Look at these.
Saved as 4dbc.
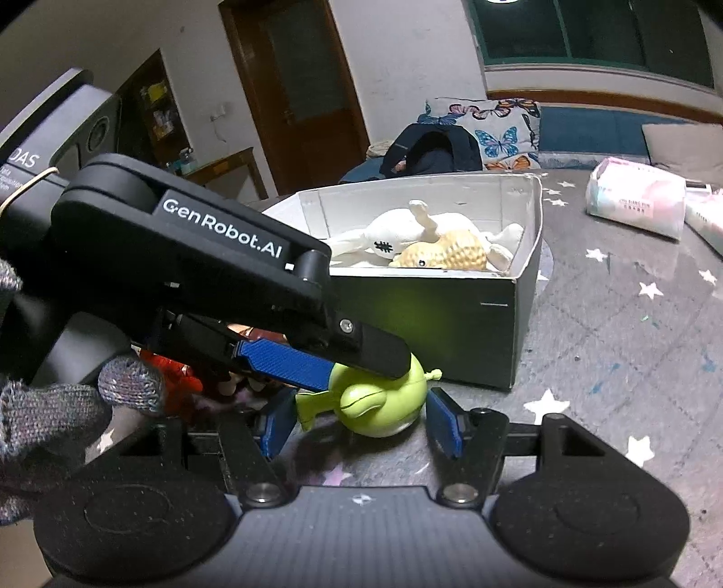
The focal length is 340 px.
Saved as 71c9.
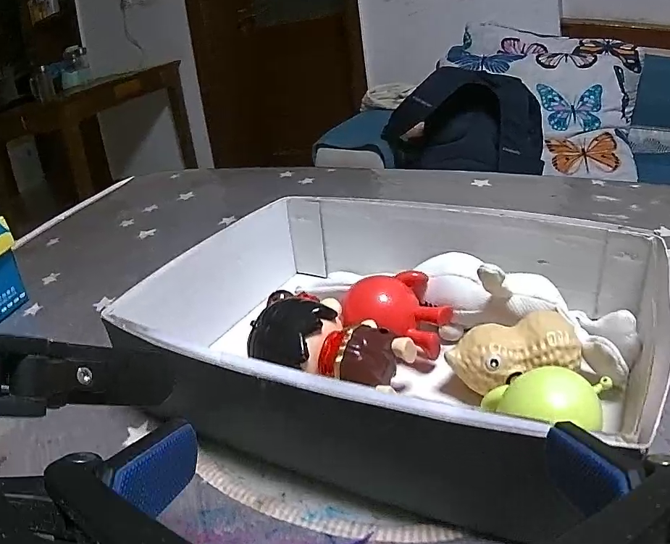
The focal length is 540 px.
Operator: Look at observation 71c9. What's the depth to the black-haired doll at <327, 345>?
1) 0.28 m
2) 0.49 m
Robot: 1
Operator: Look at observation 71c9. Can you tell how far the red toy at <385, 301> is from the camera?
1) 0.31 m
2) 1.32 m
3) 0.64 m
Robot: 1
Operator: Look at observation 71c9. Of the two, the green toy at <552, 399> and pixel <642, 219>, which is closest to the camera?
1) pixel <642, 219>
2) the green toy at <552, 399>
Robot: 2
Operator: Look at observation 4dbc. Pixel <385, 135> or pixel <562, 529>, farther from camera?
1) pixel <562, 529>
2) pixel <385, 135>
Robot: 2
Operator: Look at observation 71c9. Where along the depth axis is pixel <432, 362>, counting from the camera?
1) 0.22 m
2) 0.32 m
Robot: 2
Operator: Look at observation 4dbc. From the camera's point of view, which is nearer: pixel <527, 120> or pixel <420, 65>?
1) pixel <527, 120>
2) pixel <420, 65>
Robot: 1
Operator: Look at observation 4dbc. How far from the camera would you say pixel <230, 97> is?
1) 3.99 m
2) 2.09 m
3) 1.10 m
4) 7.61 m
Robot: 2
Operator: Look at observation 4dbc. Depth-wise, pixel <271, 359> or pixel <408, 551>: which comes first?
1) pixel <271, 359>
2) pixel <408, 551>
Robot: 2
